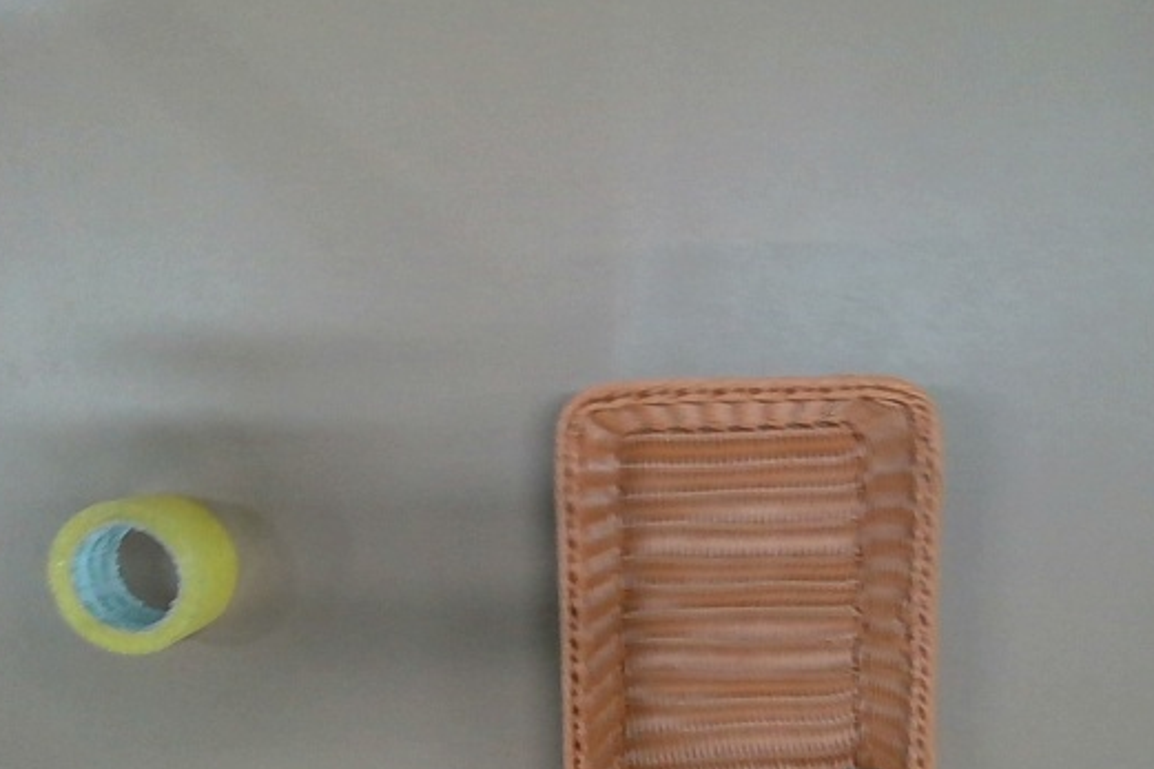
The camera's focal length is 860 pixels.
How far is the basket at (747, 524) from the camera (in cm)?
57.1
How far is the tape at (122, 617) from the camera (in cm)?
60.1
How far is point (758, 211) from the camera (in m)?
0.594
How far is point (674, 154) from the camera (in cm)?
59.2
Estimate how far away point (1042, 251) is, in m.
0.587
